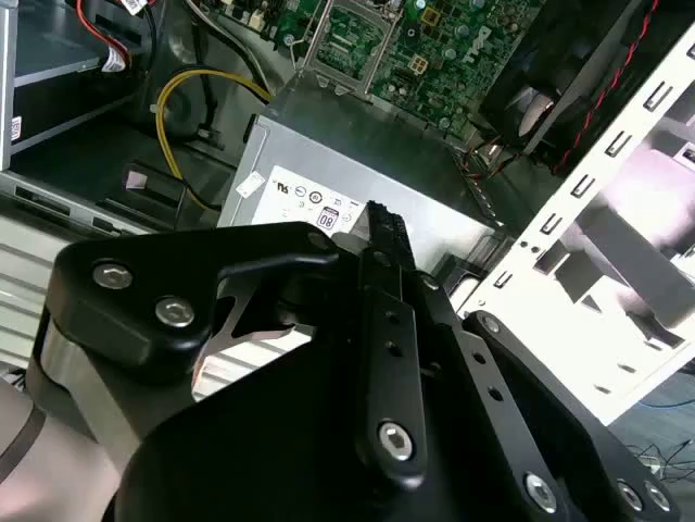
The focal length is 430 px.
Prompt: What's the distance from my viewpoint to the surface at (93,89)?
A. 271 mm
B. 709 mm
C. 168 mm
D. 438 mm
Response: A.

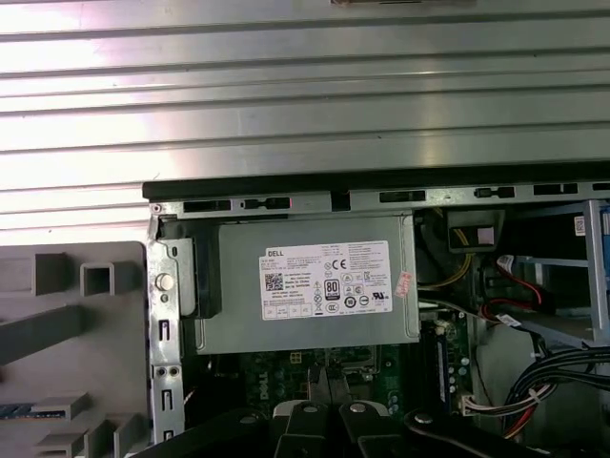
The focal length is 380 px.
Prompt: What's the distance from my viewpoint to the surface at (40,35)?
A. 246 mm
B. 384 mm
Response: B.

